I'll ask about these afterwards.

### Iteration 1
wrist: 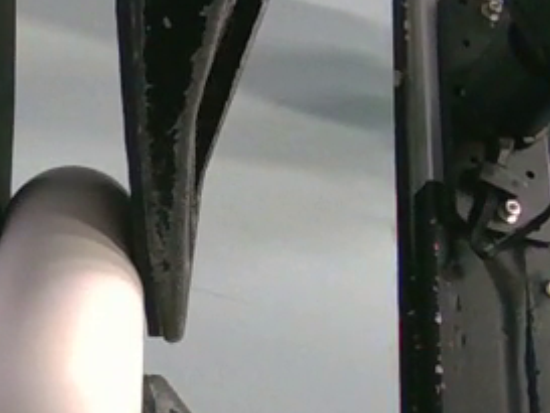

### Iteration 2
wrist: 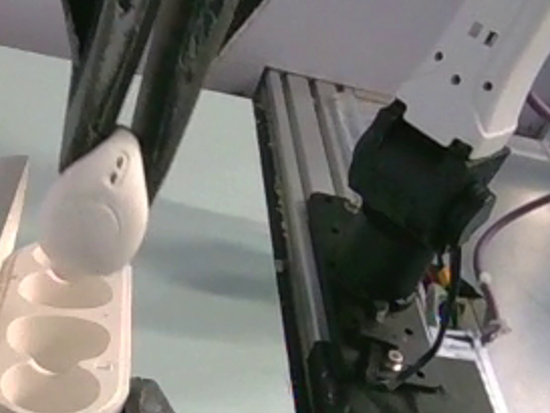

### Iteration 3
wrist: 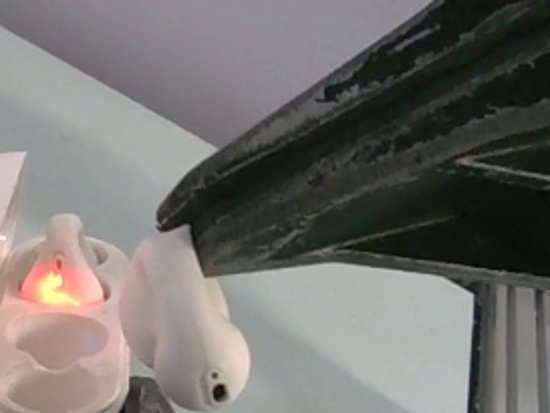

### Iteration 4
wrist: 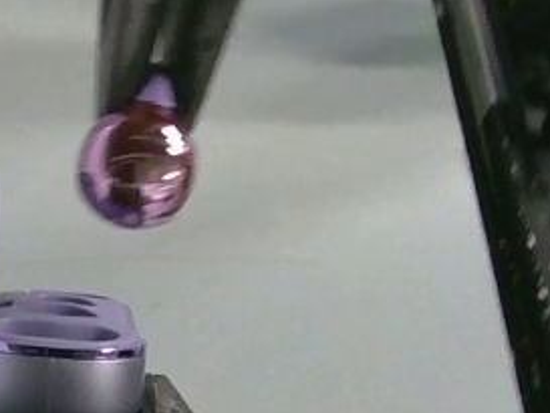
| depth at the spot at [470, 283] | 506 mm |
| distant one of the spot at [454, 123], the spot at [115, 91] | the spot at [454, 123] |
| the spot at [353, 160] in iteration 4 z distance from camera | 541 mm |
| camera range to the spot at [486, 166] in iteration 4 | 561 mm |
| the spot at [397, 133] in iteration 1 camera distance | 617 mm |
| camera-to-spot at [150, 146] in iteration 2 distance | 136 mm |
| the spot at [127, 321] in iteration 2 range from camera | 138 mm |
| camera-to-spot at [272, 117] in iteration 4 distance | 548 mm |
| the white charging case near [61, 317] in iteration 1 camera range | 115 mm |
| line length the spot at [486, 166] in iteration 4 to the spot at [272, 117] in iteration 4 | 129 mm |
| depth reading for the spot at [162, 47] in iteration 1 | 112 mm |
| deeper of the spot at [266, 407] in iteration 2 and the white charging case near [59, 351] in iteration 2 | the spot at [266, 407] in iteration 2 |
